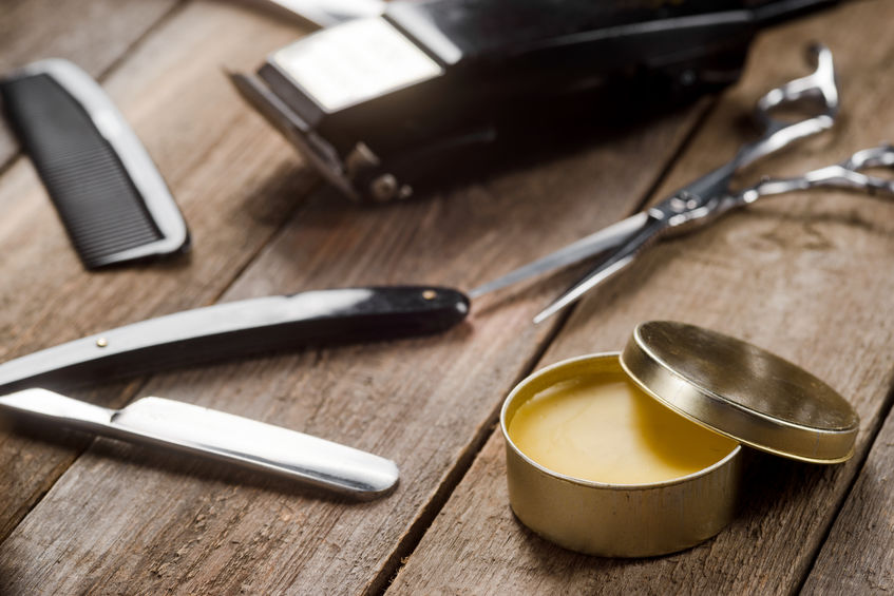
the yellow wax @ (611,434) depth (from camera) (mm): 394
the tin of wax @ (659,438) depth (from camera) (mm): 390
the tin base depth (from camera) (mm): 366
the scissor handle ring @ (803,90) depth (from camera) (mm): 544
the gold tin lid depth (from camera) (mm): 385
